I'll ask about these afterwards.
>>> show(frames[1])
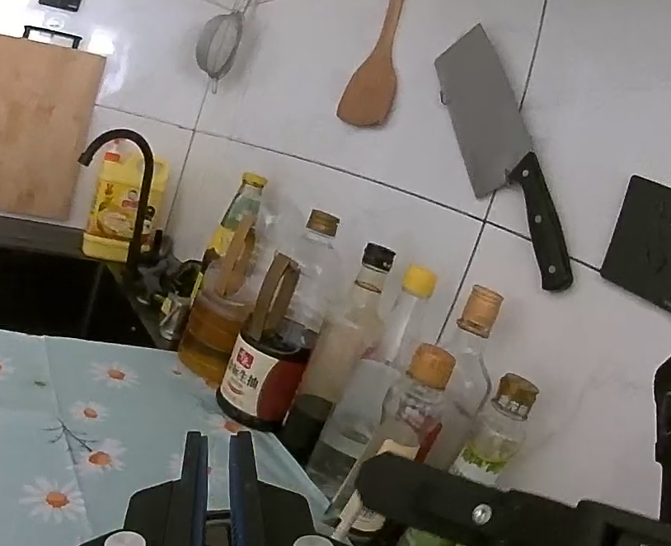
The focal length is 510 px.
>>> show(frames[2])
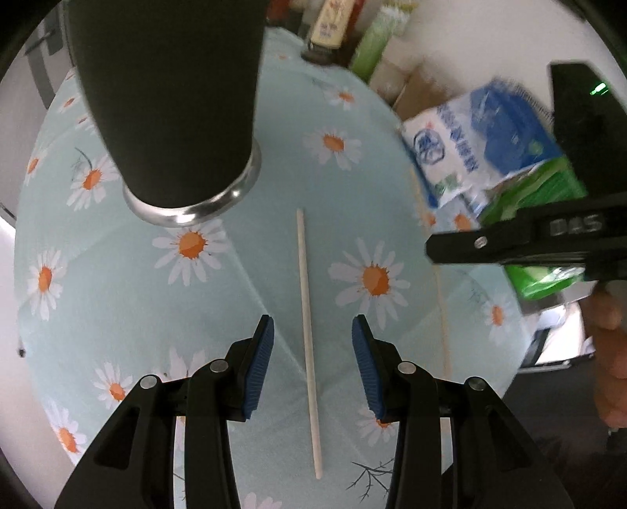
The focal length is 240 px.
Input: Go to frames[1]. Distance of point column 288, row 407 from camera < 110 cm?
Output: Yep.
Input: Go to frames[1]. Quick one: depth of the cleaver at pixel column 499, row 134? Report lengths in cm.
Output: 47.2 cm or so.
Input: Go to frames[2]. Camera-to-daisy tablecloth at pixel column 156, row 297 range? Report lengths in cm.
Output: The daisy tablecloth at pixel column 156, row 297 sits about 13.0 cm away.
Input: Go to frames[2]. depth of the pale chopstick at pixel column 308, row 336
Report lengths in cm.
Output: It's about 14.6 cm away.
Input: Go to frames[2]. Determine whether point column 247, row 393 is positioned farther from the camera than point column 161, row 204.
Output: Nope.
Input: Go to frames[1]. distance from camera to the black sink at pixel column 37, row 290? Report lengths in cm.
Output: 89.4 cm or so.
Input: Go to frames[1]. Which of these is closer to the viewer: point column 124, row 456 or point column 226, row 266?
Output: Point column 124, row 456, by the look of it.
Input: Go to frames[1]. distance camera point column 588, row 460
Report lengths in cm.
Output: Roughly 36.2 cm from the viewpoint.
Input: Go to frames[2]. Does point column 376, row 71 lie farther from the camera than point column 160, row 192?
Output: Yep.
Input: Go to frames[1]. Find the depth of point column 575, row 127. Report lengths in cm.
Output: 42.0 cm, roughly.
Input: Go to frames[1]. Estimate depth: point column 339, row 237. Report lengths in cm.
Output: Roughly 65.3 cm from the viewpoint.
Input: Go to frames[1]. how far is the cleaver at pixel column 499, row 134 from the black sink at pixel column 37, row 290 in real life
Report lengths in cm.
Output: Close to 88.1 cm.
